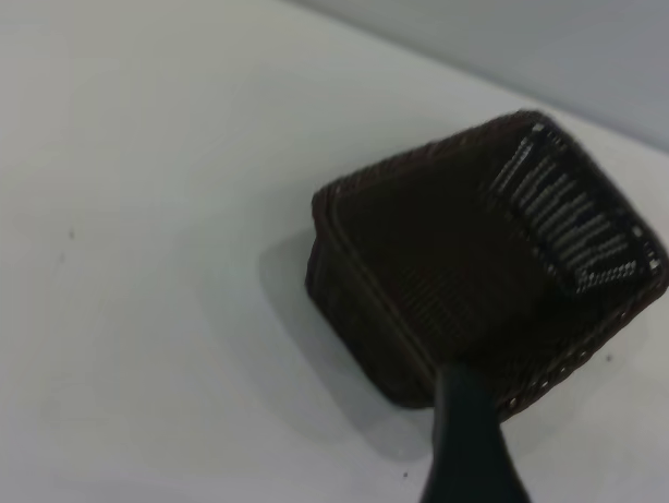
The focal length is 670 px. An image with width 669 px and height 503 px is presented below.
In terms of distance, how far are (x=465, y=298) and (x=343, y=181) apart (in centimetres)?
16.8

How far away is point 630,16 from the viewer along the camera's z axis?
673 mm

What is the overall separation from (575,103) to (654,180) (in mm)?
127

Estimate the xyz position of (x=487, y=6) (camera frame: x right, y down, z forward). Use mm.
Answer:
(156, -251, 690)

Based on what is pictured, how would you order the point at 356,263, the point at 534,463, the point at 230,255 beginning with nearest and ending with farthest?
the point at 534,463
the point at 356,263
the point at 230,255

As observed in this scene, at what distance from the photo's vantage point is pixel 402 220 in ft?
1.89

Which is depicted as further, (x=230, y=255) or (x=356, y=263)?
(x=230, y=255)

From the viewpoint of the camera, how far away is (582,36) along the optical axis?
701mm

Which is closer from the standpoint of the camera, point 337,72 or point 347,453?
point 347,453

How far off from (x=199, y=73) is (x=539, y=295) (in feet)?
1.20

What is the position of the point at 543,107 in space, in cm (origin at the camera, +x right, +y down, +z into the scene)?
(24.0, -16.5, 77.3)

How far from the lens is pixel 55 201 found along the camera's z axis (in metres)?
0.49

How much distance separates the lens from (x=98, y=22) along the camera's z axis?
596 millimetres

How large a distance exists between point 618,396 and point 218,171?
0.39 metres

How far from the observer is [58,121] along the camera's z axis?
1.731 ft

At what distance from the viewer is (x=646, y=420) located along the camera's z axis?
0.12 metres

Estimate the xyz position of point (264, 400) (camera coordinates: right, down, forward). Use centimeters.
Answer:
(-4.9, 10.5, 46.8)

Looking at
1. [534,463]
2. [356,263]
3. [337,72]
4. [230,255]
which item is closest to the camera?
[534,463]

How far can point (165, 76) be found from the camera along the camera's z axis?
593 millimetres

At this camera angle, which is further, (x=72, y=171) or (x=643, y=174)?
(x=643, y=174)

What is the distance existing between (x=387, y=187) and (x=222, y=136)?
165mm

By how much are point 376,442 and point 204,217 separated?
8.58 inches

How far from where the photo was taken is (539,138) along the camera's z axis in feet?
1.91
